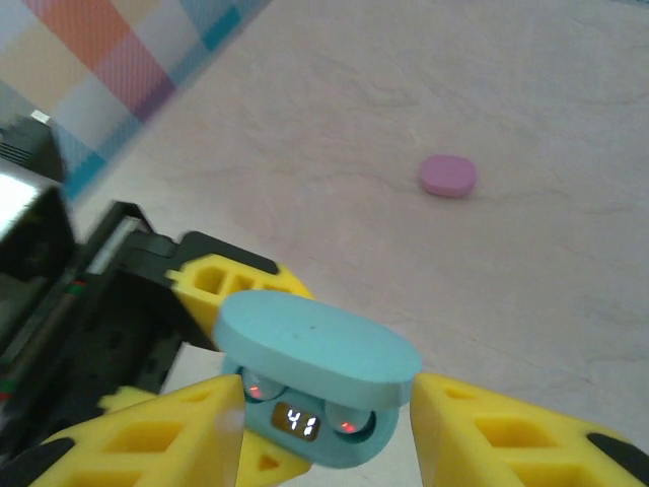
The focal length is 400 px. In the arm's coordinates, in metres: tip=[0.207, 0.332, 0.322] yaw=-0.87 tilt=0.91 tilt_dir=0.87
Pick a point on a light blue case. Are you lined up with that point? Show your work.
Light blue case: at (330, 354)
Spot straight below the gripper: (326, 395)
Error right in the image ≈ 0.001 m
Error up in the image ≈ 0.009 m
Image right, in the arm's axes = (cos(yaw), sin(yaw)) = (cos(-0.87), sin(-0.87)) = (0.645, -0.764)
Image up, in the arm's axes = (-sin(yaw), cos(yaw)) = (0.764, 0.645)
Move = error right * image right + error up * image up = 0.001 * (0.645, -0.764) + 0.009 * (0.764, 0.645) = (0.008, 0.005) m
New position = tip + move = (0.207, 0.332) + (0.008, 0.005) = (0.215, 0.337) m
Length of the move = sqrt(0.008^2 + 0.005^2) = 0.009 m
Lined up (within 0.02 m)? 0.009 < 0.02, so yes
